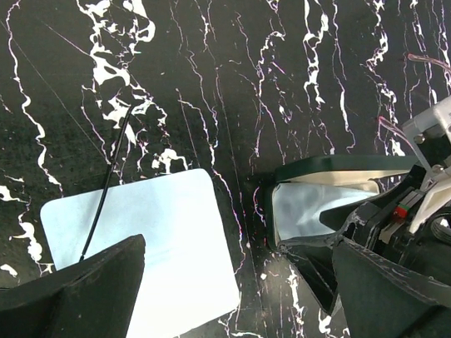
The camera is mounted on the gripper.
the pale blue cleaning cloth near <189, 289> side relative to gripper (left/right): left
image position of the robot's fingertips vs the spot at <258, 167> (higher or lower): lower
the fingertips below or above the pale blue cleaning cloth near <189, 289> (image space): above
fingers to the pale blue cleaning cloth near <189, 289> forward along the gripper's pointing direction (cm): 4.5
